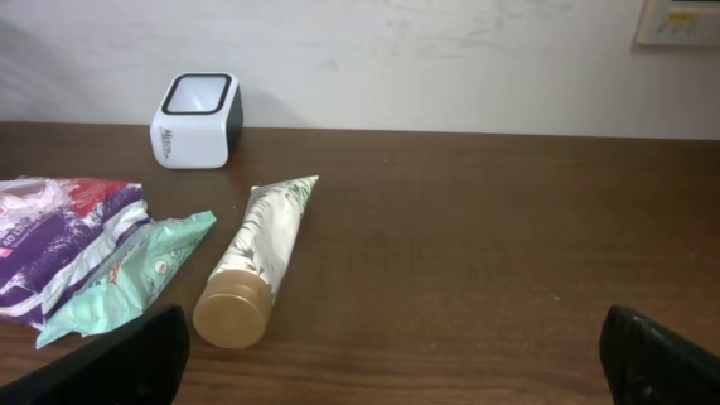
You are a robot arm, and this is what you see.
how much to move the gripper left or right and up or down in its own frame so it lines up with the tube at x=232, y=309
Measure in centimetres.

Left: 10.5 cm, down: 12.1 cm

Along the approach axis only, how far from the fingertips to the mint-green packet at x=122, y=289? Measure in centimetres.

14.9 cm

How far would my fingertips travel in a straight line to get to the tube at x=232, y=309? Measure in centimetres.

21.0 cm

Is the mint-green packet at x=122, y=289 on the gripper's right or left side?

Left

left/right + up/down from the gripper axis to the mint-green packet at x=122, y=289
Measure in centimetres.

Left: 18.5 cm, down: 11.6 cm

